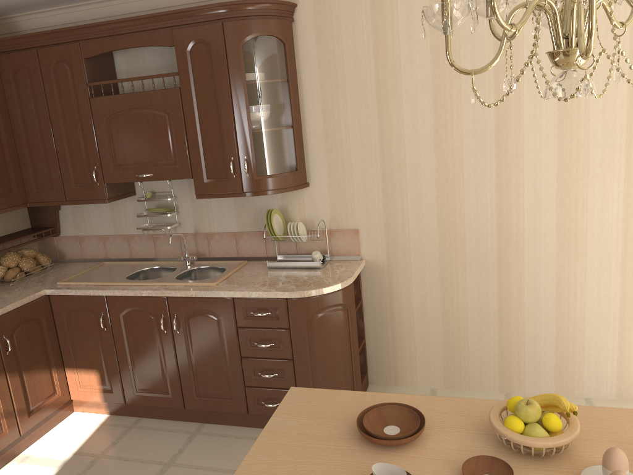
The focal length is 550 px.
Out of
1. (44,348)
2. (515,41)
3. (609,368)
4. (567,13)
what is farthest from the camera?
(44,348)

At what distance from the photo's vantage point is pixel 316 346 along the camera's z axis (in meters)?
2.90

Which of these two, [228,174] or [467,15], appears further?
[228,174]

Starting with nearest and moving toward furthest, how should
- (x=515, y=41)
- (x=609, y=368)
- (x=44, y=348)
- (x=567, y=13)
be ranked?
1. (x=567, y=13)
2. (x=515, y=41)
3. (x=609, y=368)
4. (x=44, y=348)

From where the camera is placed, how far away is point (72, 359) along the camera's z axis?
11.0 ft

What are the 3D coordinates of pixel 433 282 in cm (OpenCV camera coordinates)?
(69, 27, 322)

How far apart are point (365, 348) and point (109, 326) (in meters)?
1.54

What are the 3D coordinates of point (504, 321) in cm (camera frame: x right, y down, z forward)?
(108, 48, 315)

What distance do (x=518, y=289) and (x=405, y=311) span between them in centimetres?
65

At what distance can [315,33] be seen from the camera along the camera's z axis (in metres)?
3.06

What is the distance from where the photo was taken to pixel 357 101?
3.09m

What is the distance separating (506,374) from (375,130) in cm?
162

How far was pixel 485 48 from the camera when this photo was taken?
9.30ft

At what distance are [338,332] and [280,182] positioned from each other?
35.0 inches

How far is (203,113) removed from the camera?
305 cm

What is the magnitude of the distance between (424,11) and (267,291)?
1.95 meters

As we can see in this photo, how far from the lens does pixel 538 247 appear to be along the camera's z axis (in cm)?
300

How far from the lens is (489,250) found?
3.08 meters

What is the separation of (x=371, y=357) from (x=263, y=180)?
131cm

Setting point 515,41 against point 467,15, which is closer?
point 467,15

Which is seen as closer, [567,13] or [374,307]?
[567,13]

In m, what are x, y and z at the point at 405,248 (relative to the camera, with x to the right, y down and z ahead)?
(0.52, 0.06, 3.21)

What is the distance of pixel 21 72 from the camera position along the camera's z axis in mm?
3311
